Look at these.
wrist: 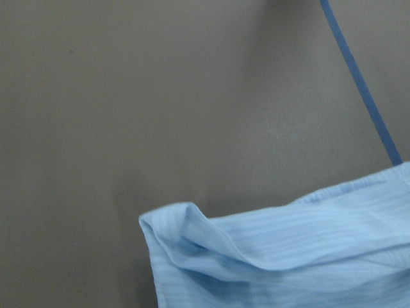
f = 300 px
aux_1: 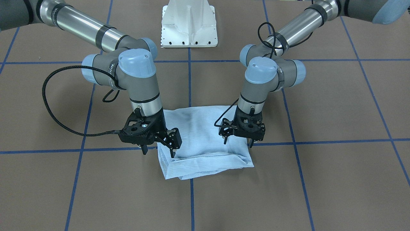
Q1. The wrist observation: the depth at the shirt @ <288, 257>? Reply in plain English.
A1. Measured from the camera, the shirt @ <288, 257> is 20.8 cm away.

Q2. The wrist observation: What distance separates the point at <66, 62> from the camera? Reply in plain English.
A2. The depth at the point at <66, 62> is 28.8 cm.

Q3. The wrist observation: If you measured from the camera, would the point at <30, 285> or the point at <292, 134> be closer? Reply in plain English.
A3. Of the point at <30, 285> and the point at <292, 134>, the lower depth value goes to the point at <30, 285>.

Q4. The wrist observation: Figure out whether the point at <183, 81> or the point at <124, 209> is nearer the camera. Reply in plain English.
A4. In the depth comparison of the point at <124, 209> and the point at <183, 81>, the closer one is the point at <124, 209>.

